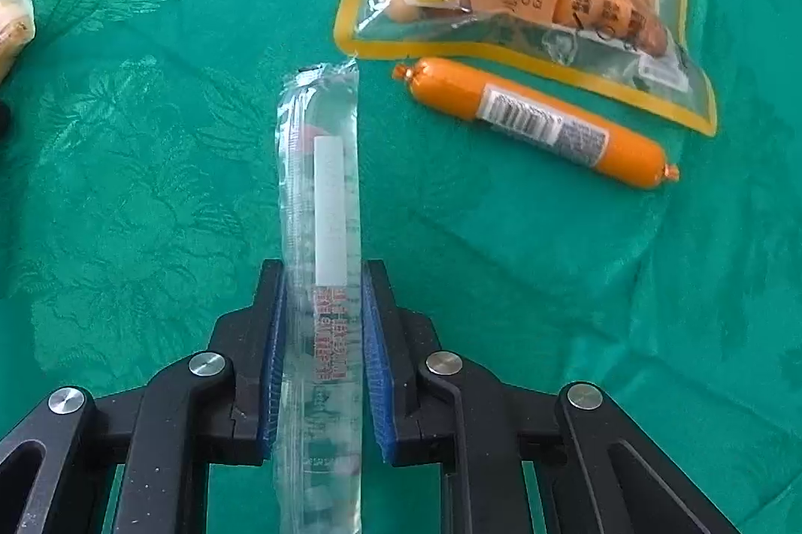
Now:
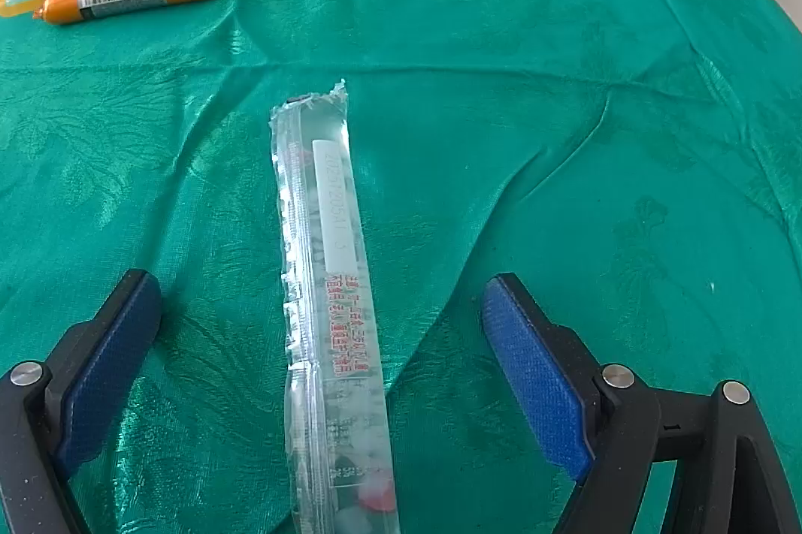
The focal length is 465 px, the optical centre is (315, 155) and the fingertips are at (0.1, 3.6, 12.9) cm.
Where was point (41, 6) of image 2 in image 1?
[413, 67]
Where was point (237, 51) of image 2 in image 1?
[636, 316]
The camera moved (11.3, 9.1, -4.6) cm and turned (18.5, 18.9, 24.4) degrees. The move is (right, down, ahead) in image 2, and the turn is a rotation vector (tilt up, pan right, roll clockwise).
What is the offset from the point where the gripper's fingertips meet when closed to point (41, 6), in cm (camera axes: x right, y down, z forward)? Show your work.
Match in image 1: (413, 67)
Lens distortion: too large to triangulate
Estimated depth ≈ 19.2 cm
Right of the camera ≈ -13.5 cm
Down from the camera ≈ -7.4 cm
From the fingertips = (right, down, depth) - fingertips = (-13.5, -7.4, 19.2) - (0.1, 3.6, 12.9) = (-13.6, -11.0, 6.3) cm
Between the fingers? no
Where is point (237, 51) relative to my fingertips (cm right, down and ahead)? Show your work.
Match in image 1: (636, 316)
Lens distortion: too large to triangulate
Estimated depth ≈ 17.7 cm
Right of the camera ≈ -3.1 cm
Down from the camera ≈ -4.1 cm
From the fingertips = (right, down, depth) - fingertips = (-3.1, -4.1, 17.7) - (0.1, 3.6, 12.9) = (-3.2, -7.7, 4.8) cm
Between the fingers? no
